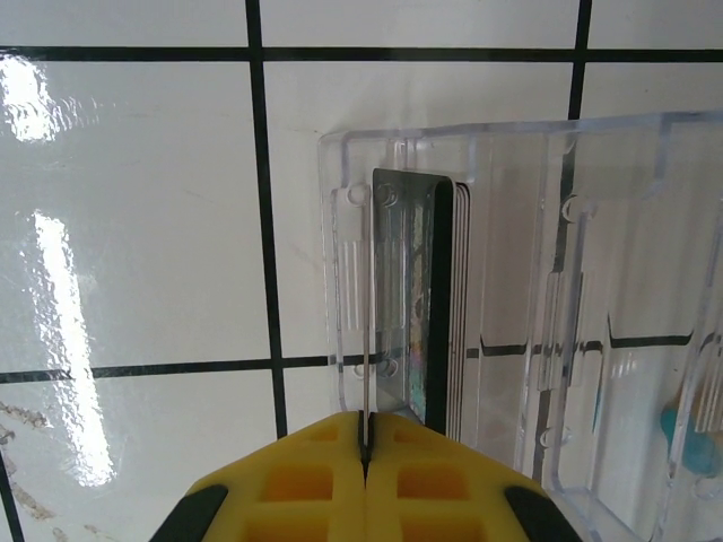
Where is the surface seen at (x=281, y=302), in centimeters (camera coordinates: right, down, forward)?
(-2.6, 1.0, 15.2)

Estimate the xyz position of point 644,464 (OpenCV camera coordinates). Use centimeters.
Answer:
(11.9, 8.0, 18.4)

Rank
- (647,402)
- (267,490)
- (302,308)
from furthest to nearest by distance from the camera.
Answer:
(647,402), (302,308), (267,490)

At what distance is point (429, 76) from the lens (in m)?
0.137

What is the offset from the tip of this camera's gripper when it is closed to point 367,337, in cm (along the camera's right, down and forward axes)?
(0.1, -1.2, 6.2)

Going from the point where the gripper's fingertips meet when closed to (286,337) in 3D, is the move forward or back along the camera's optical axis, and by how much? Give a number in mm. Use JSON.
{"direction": "forward", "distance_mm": 62}

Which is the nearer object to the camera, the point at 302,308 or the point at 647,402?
the point at 302,308

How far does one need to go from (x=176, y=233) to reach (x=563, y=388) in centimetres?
15.1

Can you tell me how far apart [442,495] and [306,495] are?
0.022 m

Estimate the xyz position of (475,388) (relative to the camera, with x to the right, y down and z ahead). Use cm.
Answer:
(4.3, 4.3, 16.7)

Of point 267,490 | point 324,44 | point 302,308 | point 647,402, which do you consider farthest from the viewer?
point 647,402

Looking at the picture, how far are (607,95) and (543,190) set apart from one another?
3.6 cm

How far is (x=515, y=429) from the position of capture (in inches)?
6.83

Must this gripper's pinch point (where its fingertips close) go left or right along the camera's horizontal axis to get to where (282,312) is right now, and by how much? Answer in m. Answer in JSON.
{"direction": "left", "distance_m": 0.027}

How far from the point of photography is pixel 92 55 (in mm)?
127

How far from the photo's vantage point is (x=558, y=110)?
0.470ft

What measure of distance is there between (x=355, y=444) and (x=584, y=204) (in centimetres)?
12.1

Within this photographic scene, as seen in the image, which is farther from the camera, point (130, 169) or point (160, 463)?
point (160, 463)

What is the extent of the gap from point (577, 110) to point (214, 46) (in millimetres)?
115

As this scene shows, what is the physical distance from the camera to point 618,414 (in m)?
0.176

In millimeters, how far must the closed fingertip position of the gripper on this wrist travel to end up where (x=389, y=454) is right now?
22

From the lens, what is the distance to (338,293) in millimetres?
153

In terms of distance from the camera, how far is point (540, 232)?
6.02 inches

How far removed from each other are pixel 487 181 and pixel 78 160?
128 mm

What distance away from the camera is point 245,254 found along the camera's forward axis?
0.480 ft

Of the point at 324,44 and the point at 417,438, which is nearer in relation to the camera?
the point at 417,438

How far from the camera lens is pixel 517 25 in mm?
135
